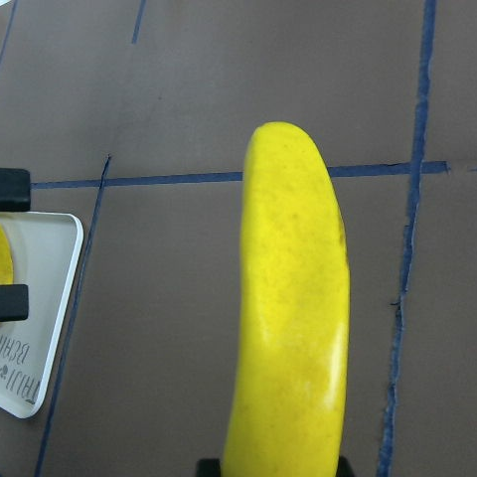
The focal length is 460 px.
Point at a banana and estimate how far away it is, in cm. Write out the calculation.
Pixel: (289, 397)
Opposite edges: (242, 298), (348, 307)
Span in the image = sqrt((348 - 242)^2 + (307 - 298)^2) = 106 px
True span: about 2.9 cm
Depth = focal length * true span / span in the image = 460 * 2.9 / 106 = 12.6 cm
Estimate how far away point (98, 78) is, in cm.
67.8
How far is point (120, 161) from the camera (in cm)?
60.3
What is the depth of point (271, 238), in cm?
13.3
